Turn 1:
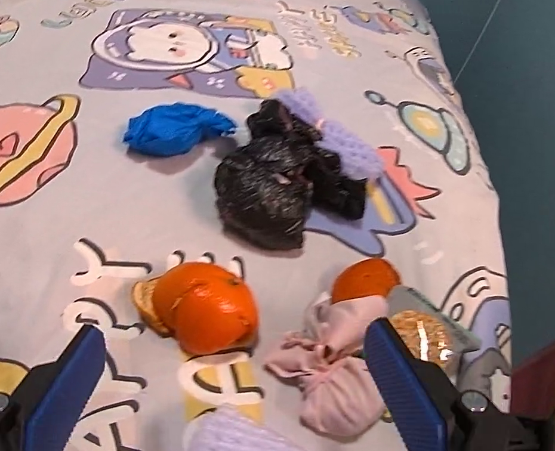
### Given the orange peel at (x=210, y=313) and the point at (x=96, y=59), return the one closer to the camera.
the orange peel at (x=210, y=313)

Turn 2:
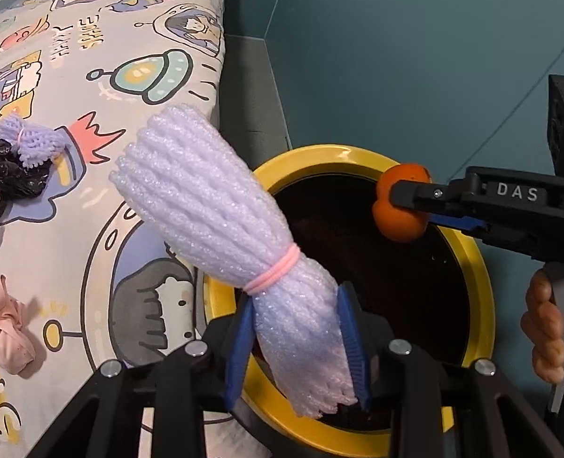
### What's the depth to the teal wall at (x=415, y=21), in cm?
40.6 centimeters

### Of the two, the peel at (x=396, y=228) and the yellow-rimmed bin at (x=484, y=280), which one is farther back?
the yellow-rimmed bin

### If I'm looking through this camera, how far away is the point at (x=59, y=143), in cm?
25.5 centimeters

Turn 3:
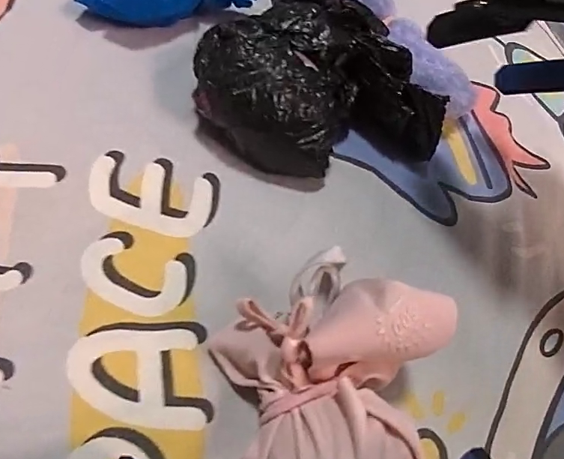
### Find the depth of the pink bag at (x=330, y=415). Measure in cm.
12.0 centimeters

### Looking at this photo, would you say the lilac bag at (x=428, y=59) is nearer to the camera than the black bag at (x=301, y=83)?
no

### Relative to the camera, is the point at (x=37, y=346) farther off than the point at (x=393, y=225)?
no

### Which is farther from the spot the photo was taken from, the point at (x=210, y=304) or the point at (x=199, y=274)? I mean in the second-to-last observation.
the point at (x=199, y=274)

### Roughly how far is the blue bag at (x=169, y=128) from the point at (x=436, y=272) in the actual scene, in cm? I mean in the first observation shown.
24.7 centimeters

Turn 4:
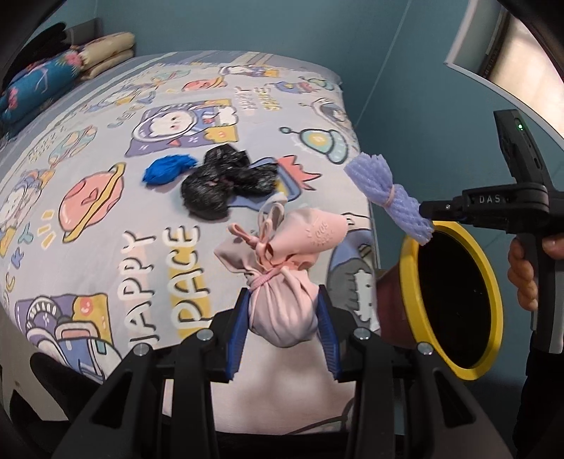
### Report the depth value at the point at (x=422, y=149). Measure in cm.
69.1 centimeters

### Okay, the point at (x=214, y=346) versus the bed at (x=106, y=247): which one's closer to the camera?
the point at (x=214, y=346)

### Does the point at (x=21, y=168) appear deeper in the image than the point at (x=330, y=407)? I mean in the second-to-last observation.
yes

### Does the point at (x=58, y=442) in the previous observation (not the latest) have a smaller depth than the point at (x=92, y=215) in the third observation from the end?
yes

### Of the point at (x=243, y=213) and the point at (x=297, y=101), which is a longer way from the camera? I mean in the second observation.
the point at (x=297, y=101)

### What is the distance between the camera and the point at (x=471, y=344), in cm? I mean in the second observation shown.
21.6 centimeters

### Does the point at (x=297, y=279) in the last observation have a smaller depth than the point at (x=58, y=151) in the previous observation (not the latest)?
yes

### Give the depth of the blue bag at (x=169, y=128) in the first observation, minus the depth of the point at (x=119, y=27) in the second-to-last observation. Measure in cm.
4.7 centimeters

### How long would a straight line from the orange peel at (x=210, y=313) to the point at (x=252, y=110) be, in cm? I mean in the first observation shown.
24.8 centimeters

